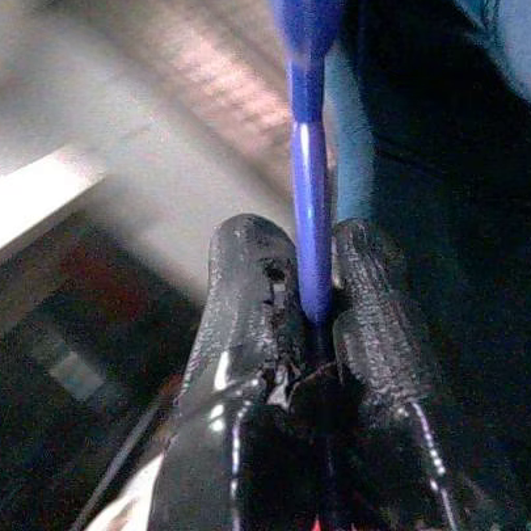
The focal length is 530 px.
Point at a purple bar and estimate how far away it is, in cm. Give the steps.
Pixel: (307, 134)
Endpoints: (306, 123), (318, 323)
Size in pixels = √((318 - 306)² + (323 - 123)²) = 200 px
Real size ≈ 2.8 cm
Depth = focal length × real size / size in pixels = 530 × 2.8 / 200 = 7.4 cm
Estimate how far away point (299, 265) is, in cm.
7.4
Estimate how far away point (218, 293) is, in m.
0.072
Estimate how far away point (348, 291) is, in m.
0.072
